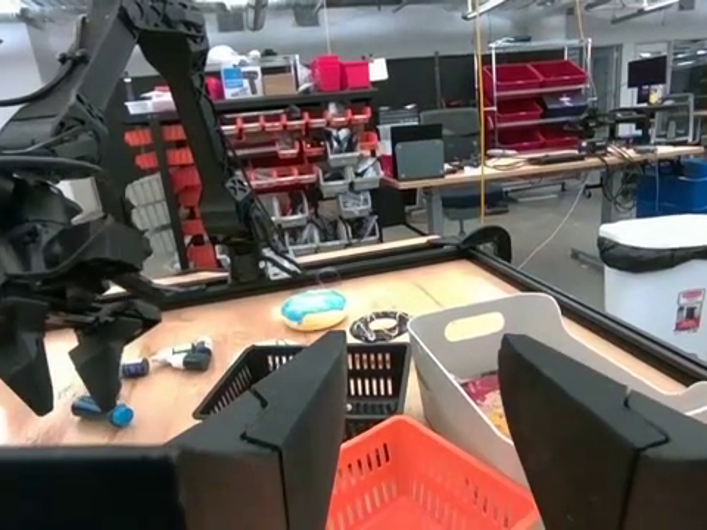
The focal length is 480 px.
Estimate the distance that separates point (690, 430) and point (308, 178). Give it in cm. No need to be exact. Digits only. 228
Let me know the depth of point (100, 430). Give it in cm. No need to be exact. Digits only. 43
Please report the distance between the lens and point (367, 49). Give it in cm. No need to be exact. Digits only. 448
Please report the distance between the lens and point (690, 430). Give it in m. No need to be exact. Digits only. 0.06
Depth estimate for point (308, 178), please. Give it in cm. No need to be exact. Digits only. 228
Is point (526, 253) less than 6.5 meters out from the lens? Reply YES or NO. YES
